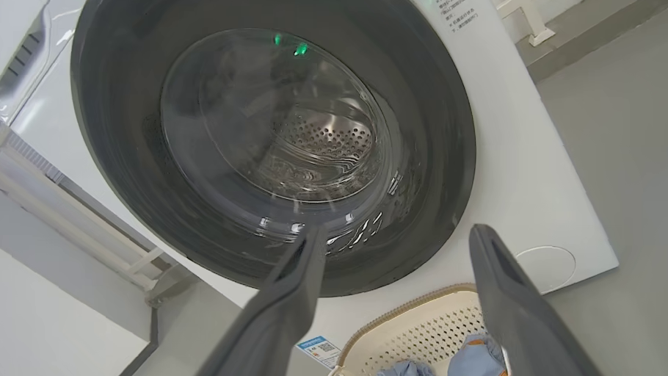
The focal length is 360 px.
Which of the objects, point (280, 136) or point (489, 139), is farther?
point (280, 136)

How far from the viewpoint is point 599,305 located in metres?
0.489

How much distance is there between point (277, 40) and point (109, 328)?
160.5 cm

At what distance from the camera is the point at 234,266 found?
55.9cm

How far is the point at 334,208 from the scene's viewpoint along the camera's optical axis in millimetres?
550

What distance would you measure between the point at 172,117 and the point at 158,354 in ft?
4.269

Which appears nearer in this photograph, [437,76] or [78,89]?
[437,76]

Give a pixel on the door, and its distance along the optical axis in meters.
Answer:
[116,153], 0.483 meters

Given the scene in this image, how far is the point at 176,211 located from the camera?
0.534 m

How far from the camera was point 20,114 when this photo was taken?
503 millimetres

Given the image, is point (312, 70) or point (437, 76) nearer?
point (437, 76)

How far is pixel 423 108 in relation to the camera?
14.25 inches

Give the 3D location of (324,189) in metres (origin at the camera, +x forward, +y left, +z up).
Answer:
(0.547, 0.014, -0.001)

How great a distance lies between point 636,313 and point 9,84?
863 millimetres

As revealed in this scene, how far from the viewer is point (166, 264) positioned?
6.174 ft

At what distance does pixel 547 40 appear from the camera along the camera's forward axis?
1.041 meters

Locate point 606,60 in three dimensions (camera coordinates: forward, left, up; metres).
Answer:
(0.882, -0.741, 0.348)

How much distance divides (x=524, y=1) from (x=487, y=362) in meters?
1.022
